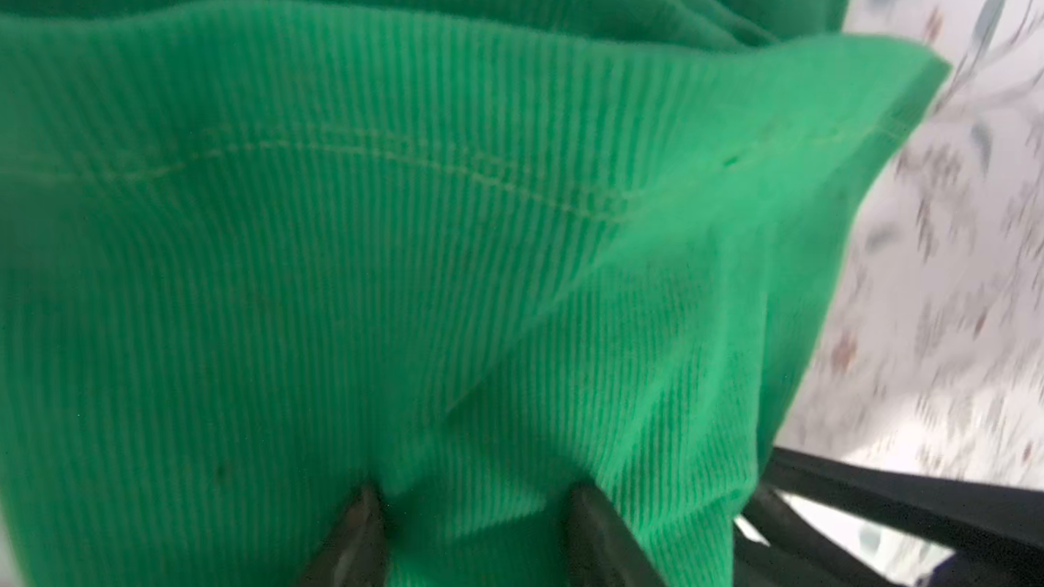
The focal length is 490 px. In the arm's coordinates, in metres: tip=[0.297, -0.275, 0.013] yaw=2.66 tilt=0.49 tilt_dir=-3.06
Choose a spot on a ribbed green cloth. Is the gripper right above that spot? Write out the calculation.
Ribbed green cloth: at (393, 121)
Spot straight below the gripper: (478, 518)
Offset right in the picture ≈ -0.015 m
Offset up in the picture ≈ 0.070 m
Picture right, in the arm's axes = (cos(yaw), sin(yaw)) = (cos(2.66), sin(2.66)) = (-0.886, 0.463)
Picture up, in the arm's axes = (-sin(yaw), cos(yaw)) = (-0.463, -0.886)
Move = offset right × picture right + offset up × picture up = -0.015 × (-0.886, 0.463) + 0.070 × (-0.463, -0.886) = (-0.019, -0.069) m
New position = tip + move = (0.297, -0.275) + (-0.019, -0.069) = (0.278, -0.344) m
Distance to move = √((-0.019)² + (-0.069)²) = 0.072 m
Lined up (within 0.02 m)? 0.072 ≥ 0.02, so no
